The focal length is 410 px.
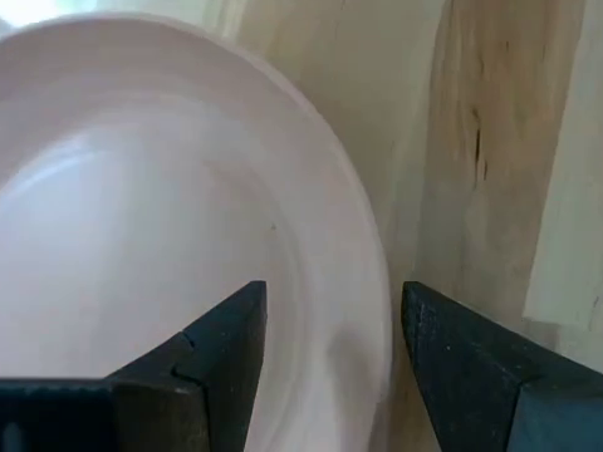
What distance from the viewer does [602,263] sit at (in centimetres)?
11.8

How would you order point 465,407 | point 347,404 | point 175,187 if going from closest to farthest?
point 465,407, point 347,404, point 175,187

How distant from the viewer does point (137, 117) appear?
14.4 centimetres

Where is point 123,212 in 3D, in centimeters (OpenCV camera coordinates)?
(-6.2, -0.5, 14.2)

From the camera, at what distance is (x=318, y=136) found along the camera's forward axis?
0.423ft

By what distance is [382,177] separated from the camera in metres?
0.13

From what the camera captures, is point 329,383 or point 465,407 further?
point 329,383

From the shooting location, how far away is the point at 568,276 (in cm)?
11.9

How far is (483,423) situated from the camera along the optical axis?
2.67 inches

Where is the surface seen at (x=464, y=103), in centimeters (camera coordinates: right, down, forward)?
(5.4, -4.0, 13.4)

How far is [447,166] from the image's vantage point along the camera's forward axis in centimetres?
13.1

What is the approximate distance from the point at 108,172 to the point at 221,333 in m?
0.10

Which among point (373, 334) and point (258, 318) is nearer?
point (258, 318)

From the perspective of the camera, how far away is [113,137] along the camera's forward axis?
14.6 cm

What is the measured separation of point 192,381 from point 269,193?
82mm

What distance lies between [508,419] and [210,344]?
0.05 meters

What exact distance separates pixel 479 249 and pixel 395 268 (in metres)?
0.03

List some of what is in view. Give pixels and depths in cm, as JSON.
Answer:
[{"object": "pale pink plate", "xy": [113, 226], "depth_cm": 14.2}]
